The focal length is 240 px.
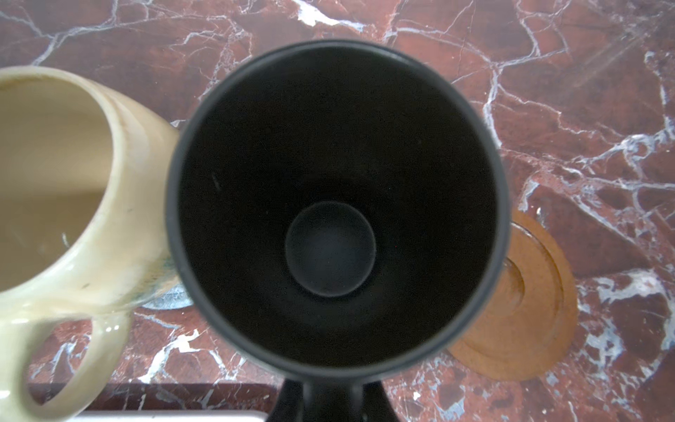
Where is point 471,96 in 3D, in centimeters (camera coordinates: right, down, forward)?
(12.8, -9.6, 21.1)

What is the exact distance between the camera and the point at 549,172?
0.196 m

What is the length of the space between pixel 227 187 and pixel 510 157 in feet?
0.731

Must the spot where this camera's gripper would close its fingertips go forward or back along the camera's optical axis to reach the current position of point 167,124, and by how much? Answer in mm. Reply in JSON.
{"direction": "forward", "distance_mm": 21}

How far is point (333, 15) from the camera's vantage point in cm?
22.9

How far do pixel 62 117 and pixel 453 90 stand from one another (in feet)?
0.550

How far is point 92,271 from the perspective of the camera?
84mm

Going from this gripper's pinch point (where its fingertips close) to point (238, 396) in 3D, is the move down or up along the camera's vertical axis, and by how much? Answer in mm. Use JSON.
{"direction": "down", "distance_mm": 60}

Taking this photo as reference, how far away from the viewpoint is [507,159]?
0.198 metres

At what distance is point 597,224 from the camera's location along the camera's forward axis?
187mm

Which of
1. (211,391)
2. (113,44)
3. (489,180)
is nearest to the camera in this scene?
(489,180)

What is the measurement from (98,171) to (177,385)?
0.443 feet

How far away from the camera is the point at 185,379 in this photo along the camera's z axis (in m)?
0.154

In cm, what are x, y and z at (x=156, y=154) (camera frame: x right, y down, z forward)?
(-7.0, -2.2, 9.7)

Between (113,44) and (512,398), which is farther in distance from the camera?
(113,44)

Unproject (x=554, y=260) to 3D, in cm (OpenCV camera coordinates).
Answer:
(16.0, 3.2, 16.9)

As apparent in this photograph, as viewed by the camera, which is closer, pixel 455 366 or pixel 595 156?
pixel 455 366

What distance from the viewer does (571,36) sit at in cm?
23.1

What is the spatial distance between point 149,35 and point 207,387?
279 millimetres

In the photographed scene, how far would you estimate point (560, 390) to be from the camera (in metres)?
0.159

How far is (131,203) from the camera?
0.087 meters

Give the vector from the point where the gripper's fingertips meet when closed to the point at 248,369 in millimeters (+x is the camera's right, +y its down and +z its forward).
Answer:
(-51, 46, 62)

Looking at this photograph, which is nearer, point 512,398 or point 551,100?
point 512,398

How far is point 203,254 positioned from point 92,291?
0.061 metres

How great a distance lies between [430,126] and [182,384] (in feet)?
0.647

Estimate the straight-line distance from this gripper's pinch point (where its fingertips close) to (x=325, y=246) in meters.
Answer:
0.060

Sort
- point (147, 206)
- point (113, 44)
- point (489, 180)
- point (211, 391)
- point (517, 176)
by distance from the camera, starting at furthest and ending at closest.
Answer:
point (113, 44)
point (517, 176)
point (211, 391)
point (147, 206)
point (489, 180)
